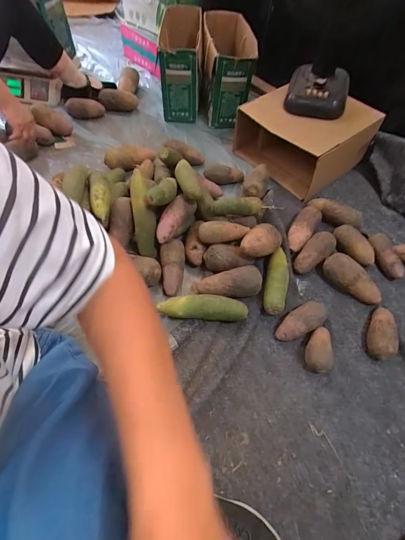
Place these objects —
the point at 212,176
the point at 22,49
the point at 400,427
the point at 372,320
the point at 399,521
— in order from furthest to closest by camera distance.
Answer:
the point at 22,49 → the point at 212,176 → the point at 372,320 → the point at 400,427 → the point at 399,521

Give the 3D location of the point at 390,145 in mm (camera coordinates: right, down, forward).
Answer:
(645, -425, 1017)

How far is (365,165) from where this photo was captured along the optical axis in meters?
1.111

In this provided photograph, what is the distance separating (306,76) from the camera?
3.304 ft

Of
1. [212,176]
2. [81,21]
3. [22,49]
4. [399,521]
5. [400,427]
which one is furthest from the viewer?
[81,21]

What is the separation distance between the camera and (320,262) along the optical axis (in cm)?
81.5

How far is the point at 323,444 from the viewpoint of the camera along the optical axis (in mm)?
602

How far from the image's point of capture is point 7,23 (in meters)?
1.088

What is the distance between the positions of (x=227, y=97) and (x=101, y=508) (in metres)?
1.257

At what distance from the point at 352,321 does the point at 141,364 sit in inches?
27.54

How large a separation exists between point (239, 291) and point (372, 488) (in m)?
0.471

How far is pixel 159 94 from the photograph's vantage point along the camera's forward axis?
1.425 metres

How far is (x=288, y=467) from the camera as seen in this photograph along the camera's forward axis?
22.93 inches

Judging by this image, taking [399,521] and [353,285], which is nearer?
[399,521]

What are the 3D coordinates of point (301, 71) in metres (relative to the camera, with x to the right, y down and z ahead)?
(0.334, -0.670, 1.003)

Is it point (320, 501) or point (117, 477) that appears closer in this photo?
point (117, 477)

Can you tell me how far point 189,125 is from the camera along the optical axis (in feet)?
4.068

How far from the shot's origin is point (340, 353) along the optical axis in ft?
2.342

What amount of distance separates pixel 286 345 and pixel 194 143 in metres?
0.896

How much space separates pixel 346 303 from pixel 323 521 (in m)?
0.478

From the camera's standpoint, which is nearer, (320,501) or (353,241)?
(320,501)

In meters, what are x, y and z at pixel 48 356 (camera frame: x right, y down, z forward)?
(-0.179, 0.101, 0.346)

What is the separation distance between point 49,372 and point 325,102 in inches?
42.93
